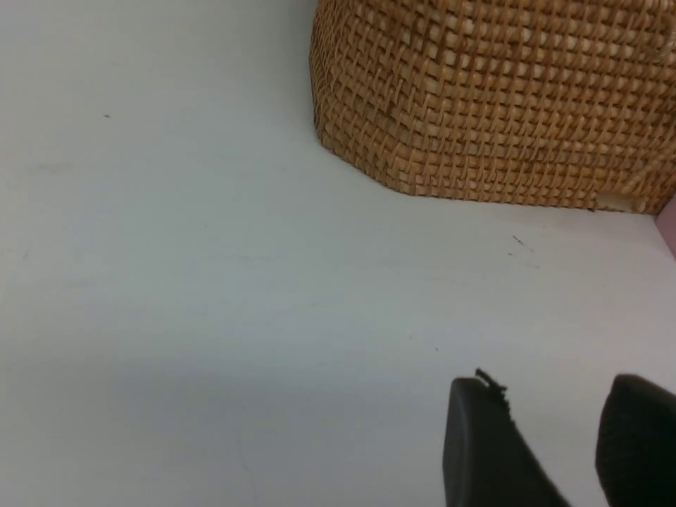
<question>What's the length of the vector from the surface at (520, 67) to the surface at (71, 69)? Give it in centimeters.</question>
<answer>24.0 centimeters.</answer>
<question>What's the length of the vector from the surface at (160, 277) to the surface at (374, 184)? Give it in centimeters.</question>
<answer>13.0 centimeters.</answer>
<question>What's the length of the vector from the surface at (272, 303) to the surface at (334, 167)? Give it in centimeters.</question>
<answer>10.5 centimeters.</answer>
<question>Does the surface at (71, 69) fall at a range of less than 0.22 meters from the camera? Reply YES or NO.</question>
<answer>NO.</answer>
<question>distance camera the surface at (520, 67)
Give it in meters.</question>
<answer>0.291 meters.</answer>
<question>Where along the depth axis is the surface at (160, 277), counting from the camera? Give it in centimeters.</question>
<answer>26.1 centimeters.</answer>
